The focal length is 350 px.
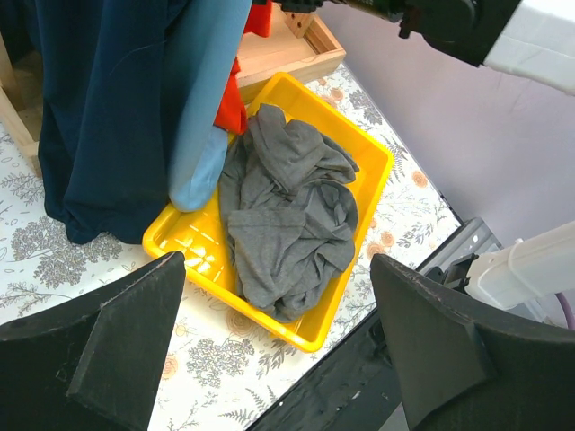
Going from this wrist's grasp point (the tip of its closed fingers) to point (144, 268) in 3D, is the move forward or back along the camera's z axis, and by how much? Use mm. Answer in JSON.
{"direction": "back", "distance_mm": 27}

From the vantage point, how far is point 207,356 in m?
0.427

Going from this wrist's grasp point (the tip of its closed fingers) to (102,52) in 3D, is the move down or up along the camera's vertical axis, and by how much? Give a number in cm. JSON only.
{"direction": "up", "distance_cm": 11.4}

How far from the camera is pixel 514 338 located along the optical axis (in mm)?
61

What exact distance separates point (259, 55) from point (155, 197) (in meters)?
0.414

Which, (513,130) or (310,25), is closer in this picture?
(513,130)

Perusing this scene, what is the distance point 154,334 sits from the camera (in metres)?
0.117

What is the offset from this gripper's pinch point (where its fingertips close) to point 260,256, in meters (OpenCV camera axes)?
(-0.023, 0.028, 0.285)

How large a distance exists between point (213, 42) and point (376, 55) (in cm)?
60.3

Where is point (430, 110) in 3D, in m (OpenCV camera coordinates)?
(0.303, -0.217, 0.705)

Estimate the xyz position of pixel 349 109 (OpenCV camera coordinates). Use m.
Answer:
(0.137, -0.219, 0.704)

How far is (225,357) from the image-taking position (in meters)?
0.435

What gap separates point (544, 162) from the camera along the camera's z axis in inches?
23.58

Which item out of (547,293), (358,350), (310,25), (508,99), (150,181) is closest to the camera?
(150,181)

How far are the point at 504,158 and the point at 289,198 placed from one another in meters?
0.437

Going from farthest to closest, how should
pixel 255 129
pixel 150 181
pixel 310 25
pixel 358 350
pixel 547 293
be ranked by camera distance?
pixel 310 25
pixel 358 350
pixel 255 129
pixel 547 293
pixel 150 181

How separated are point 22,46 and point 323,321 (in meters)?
0.506

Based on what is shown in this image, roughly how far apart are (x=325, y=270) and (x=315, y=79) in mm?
415

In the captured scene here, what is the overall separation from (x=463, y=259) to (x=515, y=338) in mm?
484

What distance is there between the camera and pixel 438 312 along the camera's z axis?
3.47 inches

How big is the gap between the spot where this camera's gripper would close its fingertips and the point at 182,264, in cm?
4.1

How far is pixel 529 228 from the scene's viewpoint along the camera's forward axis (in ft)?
2.191

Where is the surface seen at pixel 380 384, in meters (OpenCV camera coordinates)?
(0.144, 0.239, 0.504)

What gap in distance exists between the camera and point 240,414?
41.7 cm

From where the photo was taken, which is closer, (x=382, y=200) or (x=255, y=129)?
(x=255, y=129)

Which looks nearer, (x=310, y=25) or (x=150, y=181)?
(x=150, y=181)

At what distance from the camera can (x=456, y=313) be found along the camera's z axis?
3.27 inches
